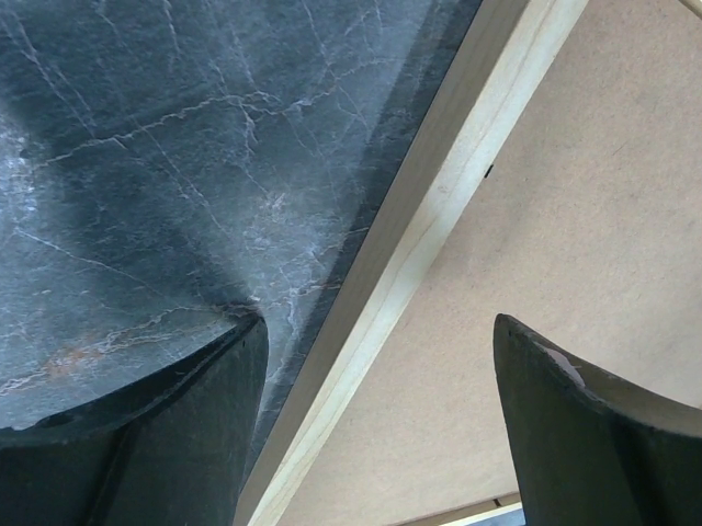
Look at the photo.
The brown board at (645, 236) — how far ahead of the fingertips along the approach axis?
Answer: 53mm
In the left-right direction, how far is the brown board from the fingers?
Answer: Right: 111mm
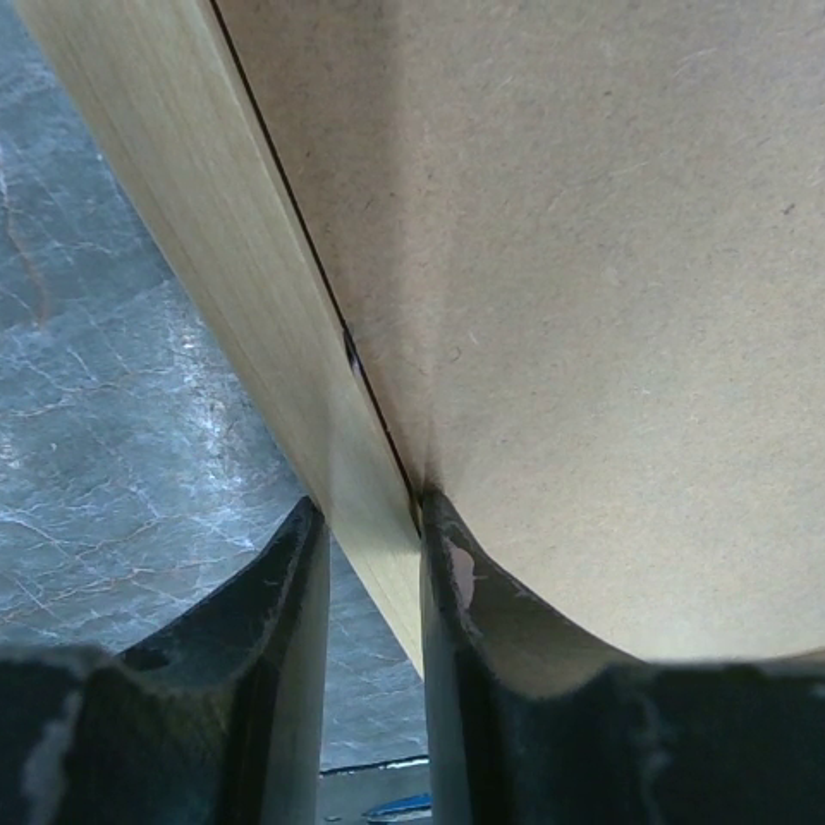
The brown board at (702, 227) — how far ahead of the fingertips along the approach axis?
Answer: 8mm
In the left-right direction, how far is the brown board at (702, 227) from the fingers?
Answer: Right: 48mm
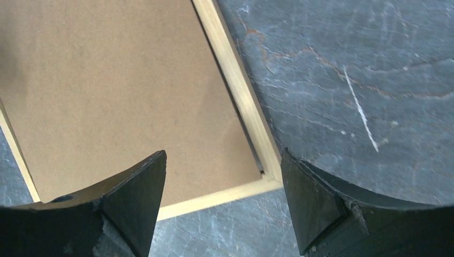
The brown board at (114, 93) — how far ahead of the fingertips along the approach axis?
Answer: 107mm
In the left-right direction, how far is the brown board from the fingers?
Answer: Left: 120mm
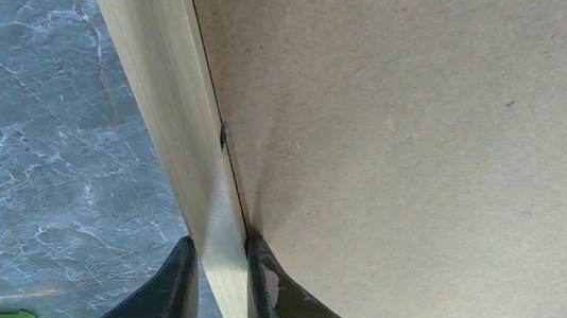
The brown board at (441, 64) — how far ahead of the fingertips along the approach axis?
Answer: 6mm
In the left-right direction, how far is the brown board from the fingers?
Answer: Right: 49mm
